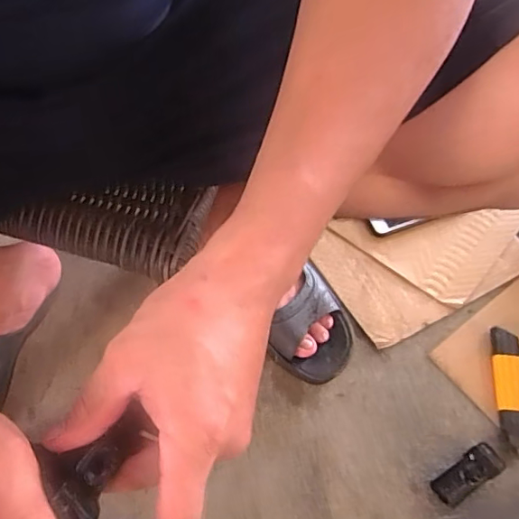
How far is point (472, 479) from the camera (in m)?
0.557
